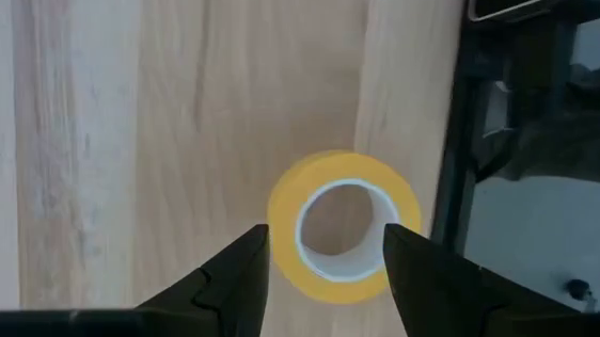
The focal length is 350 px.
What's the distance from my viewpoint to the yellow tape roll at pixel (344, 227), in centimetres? 16.5
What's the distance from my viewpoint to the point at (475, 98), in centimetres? 16.4
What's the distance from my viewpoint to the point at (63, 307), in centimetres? 15.0
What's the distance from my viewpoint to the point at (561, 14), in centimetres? 12.1
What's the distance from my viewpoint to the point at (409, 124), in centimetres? 16.3
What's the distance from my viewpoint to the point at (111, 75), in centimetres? 14.0
